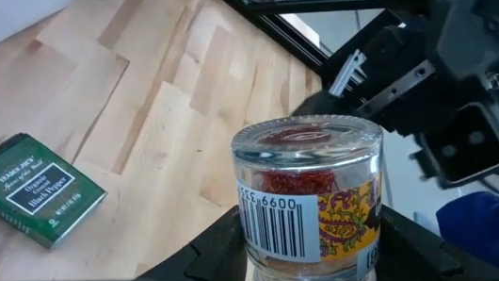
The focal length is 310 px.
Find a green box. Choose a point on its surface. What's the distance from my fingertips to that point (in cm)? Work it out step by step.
Where the fingertips would meet: pixel (304, 216), depth ≈ 11.0 cm
Green box: pixel (32, 189), depth ≈ 23.5 cm
Forward = object depth - fingertip depth = 23.5 - 11.0 = 12.5 cm
Right of the fingertips ≈ -20.0 cm
Down from the fingertips ≈ 0.1 cm
Straight-line distance = √(forward² + right² + down²) = √(12.5² + (-20.0)² + 0.1²) = 23.6 cm
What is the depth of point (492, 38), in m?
0.127
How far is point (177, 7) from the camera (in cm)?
49.3
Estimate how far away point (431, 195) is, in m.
2.990
